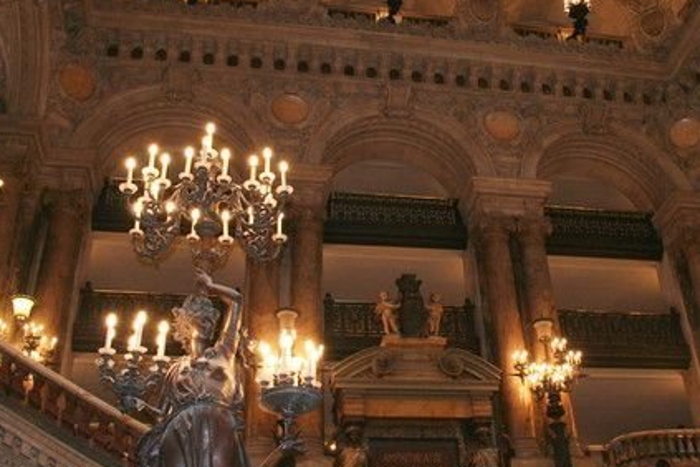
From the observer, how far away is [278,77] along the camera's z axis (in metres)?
16.0

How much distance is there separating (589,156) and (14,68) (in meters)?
10.6

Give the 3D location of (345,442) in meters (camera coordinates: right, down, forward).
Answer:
(-0.07, 3.19, 12.90)

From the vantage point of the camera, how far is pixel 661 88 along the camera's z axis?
17.0 metres

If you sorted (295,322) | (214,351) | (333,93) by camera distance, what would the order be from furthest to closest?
(333,93) → (295,322) → (214,351)

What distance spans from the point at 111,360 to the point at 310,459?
7.54 meters

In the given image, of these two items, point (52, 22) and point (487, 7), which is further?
point (487, 7)

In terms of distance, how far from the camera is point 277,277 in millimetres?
14392

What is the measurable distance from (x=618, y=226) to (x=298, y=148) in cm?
666

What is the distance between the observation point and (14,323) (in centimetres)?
1245

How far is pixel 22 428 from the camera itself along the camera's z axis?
8024mm

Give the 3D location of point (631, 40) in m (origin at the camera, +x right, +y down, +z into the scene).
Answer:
(6.05, -4.15, 17.90)

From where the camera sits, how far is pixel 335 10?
57.0 feet

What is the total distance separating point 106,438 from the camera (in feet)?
26.7

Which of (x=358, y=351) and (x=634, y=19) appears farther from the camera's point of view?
(x=634, y=19)

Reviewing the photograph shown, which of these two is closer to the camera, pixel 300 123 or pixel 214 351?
pixel 214 351

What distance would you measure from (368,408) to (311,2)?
8.35 metres

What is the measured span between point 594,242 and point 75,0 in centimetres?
1051

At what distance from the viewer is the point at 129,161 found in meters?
7.12

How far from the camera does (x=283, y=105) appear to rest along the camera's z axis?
15669 mm

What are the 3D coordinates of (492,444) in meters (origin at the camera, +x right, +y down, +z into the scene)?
(2.18, 3.23, 12.82)

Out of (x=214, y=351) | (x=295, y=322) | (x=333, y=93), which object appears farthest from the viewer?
(x=333, y=93)

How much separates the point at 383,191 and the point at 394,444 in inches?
264
